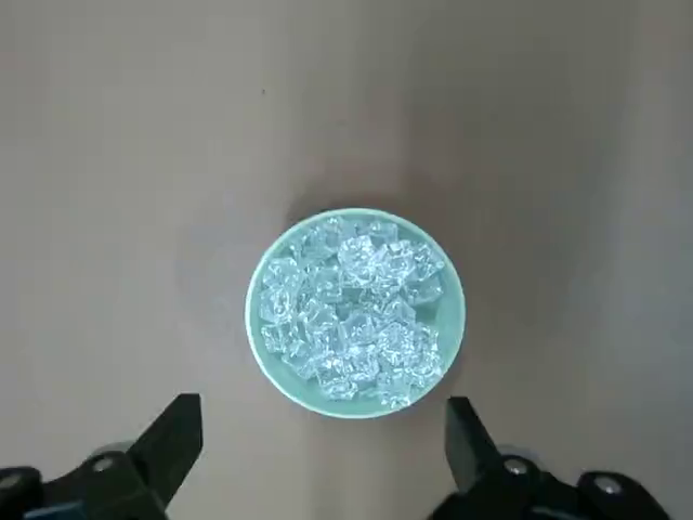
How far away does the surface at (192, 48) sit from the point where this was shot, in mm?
Roughly 277 mm.
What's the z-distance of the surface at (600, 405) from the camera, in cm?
Roughly 32.4 cm.
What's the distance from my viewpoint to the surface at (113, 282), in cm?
Roughly 30.6 cm.
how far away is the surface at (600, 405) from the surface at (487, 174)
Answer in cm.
Roughly 20.1 cm.
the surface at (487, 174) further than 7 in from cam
Yep.
